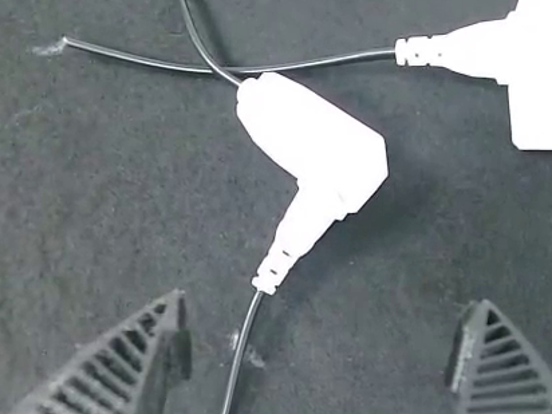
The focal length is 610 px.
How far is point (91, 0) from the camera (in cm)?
26.0
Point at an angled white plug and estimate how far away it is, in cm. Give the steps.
Pixel: (541, 51)
Edge pixels: (492, 21), (551, 148)
Apparent size = √((551 - 492)² + (148 - 21)²) = 140 px
Real size ≈ 4.5 cm
Depth = focal length · real size / apparent size = 610 · 4.5 / 140 = 19.6 cm
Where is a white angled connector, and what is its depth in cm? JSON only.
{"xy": [336, 161], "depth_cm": 19.3}
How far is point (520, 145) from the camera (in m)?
0.20
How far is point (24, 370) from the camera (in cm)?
21.8
